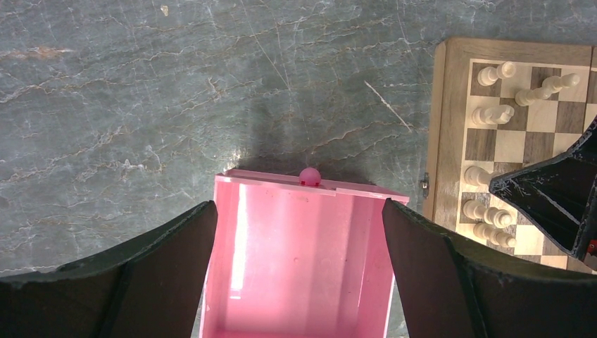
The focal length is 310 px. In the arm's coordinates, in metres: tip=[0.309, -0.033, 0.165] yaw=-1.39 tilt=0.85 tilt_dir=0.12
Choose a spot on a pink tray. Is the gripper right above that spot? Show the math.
Pink tray: pixel (299, 281)
Where the gripper would land: (293, 190)
Error right in the picture: about 0.009 m
Error up in the picture: about -0.099 m
Picture right, in the arm's axes = (cos(yaw), sin(yaw)) = (cos(-1.39), sin(-1.39)) = (0.180, -0.984)
Picture up, in the arm's axes = (-sin(yaw), cos(yaw)) = (0.984, 0.180)
Move = error right * picture right + error up * picture up = 0.009 * (0.180, -0.984) + (-0.099) * (0.984, 0.180) = (-0.096, -0.027) m
Goal = tip + move = (0.309, -0.033) + (-0.096, -0.027) = (0.213, -0.060) m
Distance to move = sqrt((-0.096)^2 + (-0.027)^2) = 0.100 m
Lined up (within 0.02 m)? 0.100 >= 0.02, so no
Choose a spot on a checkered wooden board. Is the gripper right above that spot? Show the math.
Checkered wooden board: pixel (504, 147)
Where the gripper would land: (293, 190)
Error right in the picture: about 0.206 m
Error up in the picture: about 0.035 m
Picture right, in the arm's axes = (cos(yaw), sin(yaw)) = (cos(-1.39), sin(-1.39)) = (0.180, -0.984)
Picture up, in the arm's axes = (-sin(yaw), cos(yaw)) = (0.984, 0.180)
Move = error right * picture right + error up * picture up = 0.206 * (0.180, -0.984) + 0.035 * (0.984, 0.180) = (0.072, -0.196) m
Goal = tip + move = (0.309, -0.033) + (0.072, -0.196) = (0.381, -0.229) m
Distance to move = sqrt(0.072^2 + (-0.196)^2) = 0.209 m
Lined up (within 0.02 m)? 0.209 >= 0.02, so no
